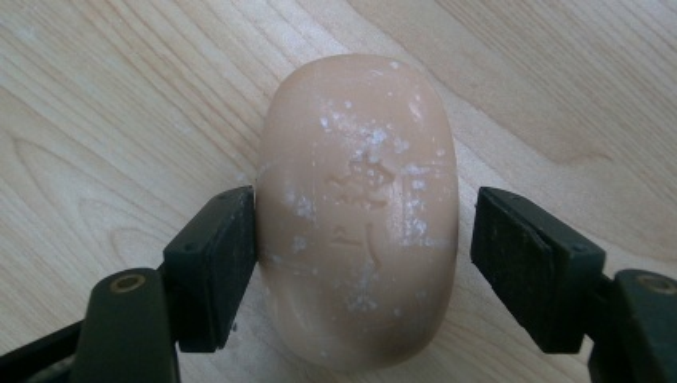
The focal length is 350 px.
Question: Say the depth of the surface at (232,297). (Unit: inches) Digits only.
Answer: 2.9

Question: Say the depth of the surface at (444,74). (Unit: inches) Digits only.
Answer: 4.6

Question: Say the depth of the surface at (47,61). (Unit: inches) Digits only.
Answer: 4.7

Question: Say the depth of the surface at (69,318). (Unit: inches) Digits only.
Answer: 4.7

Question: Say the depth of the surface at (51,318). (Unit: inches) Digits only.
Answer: 4.7

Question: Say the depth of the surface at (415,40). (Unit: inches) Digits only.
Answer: 4.6

